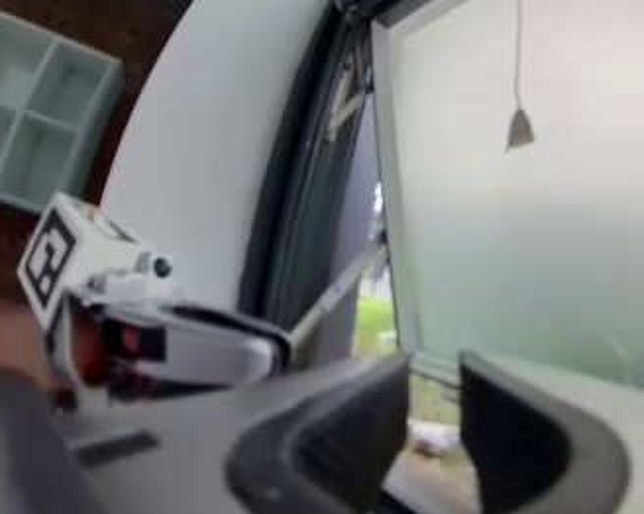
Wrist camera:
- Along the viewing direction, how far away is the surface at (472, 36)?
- 37.3cm
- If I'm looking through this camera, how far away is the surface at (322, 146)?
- 52.4cm
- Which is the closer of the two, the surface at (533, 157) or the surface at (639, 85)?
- the surface at (639, 85)
